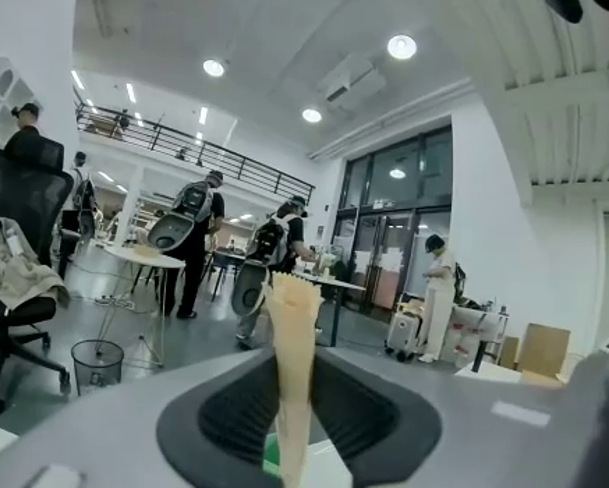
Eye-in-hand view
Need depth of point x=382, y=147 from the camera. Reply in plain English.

The z-distance from the camera to point x=382, y=147 is 212.3 inches.

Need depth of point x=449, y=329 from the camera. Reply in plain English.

The z-distance from the camera to point x=449, y=329 is 97.1 inches.

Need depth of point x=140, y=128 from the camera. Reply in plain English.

The z-distance from the camera to point x=140, y=128 is 180.0 inches.

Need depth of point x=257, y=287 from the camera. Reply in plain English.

The z-distance from the camera to point x=257, y=287 is 69.1 inches.

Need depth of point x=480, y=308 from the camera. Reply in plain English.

The z-distance from the camera to point x=480, y=308 is 89.2 inches.

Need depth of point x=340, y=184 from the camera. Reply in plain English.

The z-distance from the camera to point x=340, y=184 is 252.5 inches.

